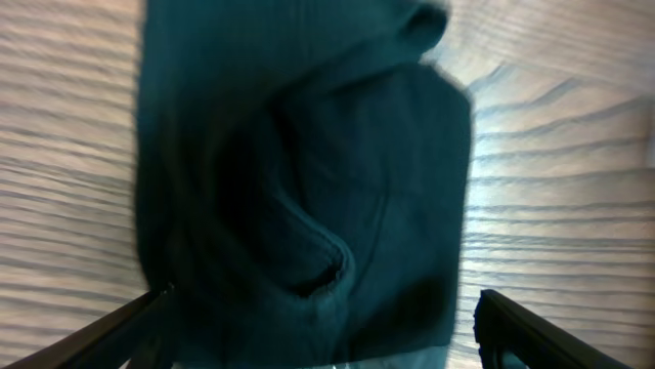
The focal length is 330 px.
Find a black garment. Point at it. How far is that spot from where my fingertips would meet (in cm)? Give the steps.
Where the fingertips would meet: at (326, 303), depth ≈ 9.5 cm
Black garment: at (301, 174), depth ≈ 12.9 cm
Ahead = object depth - fingertip depth = 12.9 - 9.5 = 3.4 cm
Right of the fingertips ≈ -1.0 cm
Down from the fingertips ≈ -3.8 cm
Distance = √(ahead² + right² + down²) = √(3.4² + (-1.0)² + (-3.8)²) = 5.2 cm
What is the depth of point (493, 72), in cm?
14.2
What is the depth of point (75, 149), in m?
0.13
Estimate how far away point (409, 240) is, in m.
0.13
